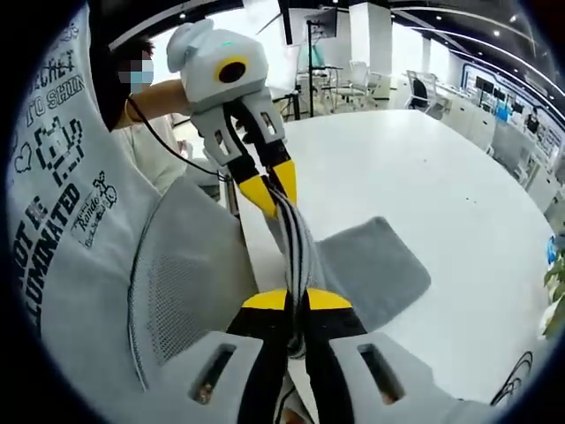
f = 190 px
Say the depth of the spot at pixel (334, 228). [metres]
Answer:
0.365m, roughly.
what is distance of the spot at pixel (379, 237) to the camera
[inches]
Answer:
That's 13.2in.
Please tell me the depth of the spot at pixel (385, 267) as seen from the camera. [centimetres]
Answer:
I'd estimate 29.1cm.
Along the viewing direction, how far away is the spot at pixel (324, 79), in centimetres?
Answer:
It's 197.0cm away.
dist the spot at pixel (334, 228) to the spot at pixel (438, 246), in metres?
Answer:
About 0.235m.
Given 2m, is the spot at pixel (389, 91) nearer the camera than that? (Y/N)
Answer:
N
